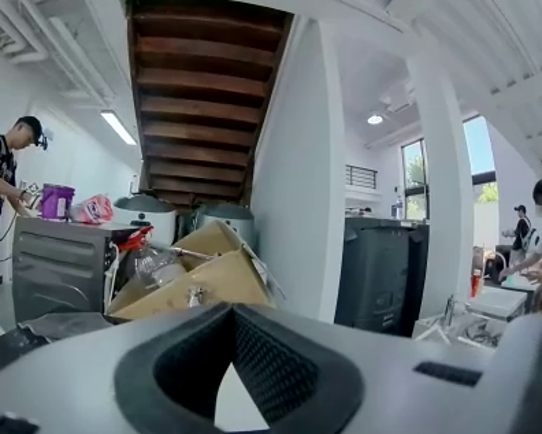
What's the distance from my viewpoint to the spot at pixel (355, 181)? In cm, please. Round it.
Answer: 606
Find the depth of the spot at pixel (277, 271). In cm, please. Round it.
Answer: 159
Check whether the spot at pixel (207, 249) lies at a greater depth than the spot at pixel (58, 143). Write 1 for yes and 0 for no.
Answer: 0
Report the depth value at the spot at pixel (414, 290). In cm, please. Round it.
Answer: 137
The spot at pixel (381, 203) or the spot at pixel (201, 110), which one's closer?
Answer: spot at pixel (201, 110)
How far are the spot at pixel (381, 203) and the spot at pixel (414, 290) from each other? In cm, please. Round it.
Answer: 523
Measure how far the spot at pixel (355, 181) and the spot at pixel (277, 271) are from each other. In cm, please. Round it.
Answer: 531
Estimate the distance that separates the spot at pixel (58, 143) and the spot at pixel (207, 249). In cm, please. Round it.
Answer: 267
